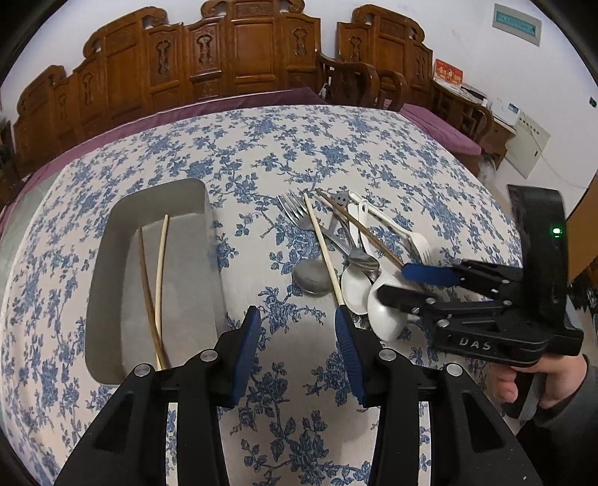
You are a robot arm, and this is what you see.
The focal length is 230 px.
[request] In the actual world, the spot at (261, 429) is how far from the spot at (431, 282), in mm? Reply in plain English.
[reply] The segment joining the spot at (261, 429) and the spot at (431, 282) has a length of 200 millimeters.
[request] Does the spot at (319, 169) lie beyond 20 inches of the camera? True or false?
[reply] False.
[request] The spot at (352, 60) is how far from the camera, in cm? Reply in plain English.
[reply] The spot at (352, 60) is at a depth of 92.2 centimeters.
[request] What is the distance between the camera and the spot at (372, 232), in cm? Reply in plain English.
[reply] The estimated depth of the spot at (372, 232) from the camera is 27.1 centimeters.
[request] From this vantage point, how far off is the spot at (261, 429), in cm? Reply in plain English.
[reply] The spot at (261, 429) is at a depth of 14.1 centimeters.
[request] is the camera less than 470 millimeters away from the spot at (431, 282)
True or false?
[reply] True.
